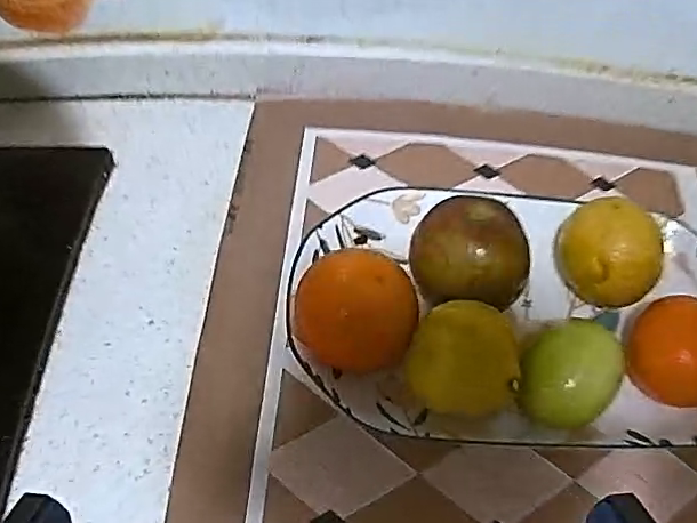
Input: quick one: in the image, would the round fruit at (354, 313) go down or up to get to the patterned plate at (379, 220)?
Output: Up.
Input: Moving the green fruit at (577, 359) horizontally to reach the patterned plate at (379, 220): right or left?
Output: Left.
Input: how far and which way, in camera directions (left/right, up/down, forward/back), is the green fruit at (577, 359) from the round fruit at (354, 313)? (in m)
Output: Right 0.104 m, then down 0.021 m, then back 0.016 m.
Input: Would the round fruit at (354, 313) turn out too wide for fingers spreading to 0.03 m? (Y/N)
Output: Y.
